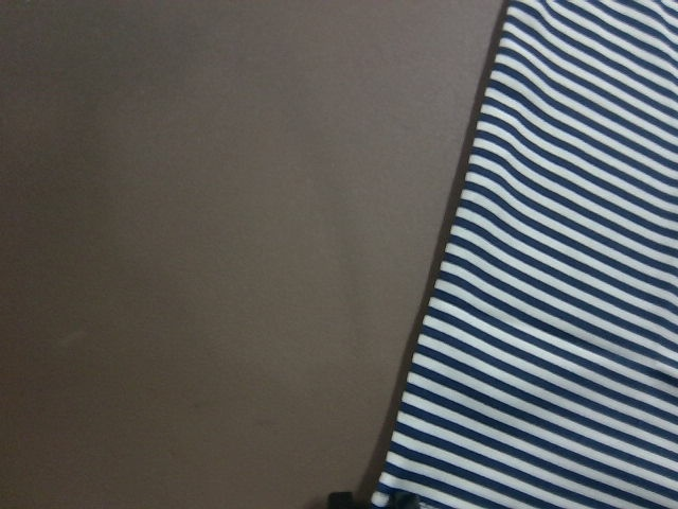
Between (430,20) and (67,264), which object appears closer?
(67,264)

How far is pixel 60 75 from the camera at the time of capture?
0.519 ft

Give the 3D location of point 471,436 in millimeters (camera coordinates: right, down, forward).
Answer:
(47, 64, 176)

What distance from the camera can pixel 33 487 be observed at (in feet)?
0.489

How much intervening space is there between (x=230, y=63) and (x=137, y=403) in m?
0.115

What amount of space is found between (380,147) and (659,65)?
13.5 cm

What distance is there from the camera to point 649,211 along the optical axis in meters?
0.198

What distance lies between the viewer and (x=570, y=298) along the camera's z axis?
0.188m

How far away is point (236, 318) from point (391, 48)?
0.108m

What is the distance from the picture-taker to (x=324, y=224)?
0.166m

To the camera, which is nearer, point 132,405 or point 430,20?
point 132,405

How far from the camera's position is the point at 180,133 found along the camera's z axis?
6.39 inches

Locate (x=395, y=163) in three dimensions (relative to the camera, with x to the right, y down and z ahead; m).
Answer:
(0.020, -0.033, 0.172)

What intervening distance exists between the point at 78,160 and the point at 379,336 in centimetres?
11.4

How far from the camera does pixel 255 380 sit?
161mm

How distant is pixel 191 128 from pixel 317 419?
0.104 meters

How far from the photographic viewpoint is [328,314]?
16.5 centimetres

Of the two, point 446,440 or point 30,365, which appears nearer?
point 30,365

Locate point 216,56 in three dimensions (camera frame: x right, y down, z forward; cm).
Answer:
(-4.1, -6.7, 16.5)

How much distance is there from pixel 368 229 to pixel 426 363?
51 millimetres

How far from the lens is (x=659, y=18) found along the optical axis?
20.9 cm
